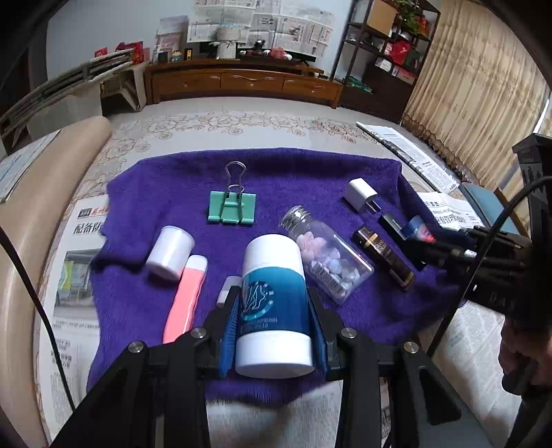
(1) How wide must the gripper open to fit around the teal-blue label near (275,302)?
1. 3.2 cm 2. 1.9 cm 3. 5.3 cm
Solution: 1.
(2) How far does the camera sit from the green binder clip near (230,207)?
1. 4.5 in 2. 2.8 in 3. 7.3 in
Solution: 3.
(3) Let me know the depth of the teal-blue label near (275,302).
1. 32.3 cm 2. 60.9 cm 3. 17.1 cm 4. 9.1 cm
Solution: 4.
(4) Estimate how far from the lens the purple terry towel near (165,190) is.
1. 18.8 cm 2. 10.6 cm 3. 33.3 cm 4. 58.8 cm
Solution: 1.
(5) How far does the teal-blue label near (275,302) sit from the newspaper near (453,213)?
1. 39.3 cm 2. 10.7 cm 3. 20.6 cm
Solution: 1.
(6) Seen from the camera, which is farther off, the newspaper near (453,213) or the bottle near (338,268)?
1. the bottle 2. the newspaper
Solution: 2.
